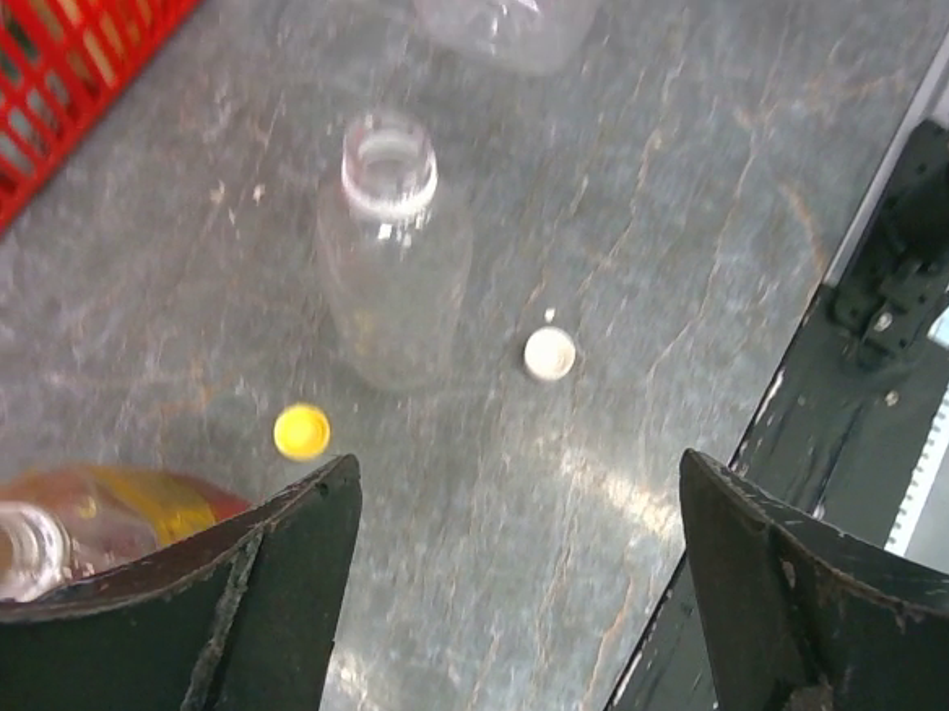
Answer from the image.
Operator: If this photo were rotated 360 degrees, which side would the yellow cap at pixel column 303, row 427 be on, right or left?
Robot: Left
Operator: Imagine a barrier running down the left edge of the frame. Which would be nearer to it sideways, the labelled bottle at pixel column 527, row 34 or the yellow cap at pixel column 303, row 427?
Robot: The yellow cap
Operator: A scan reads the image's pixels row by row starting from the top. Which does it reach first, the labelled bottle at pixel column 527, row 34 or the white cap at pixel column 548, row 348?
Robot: The labelled bottle
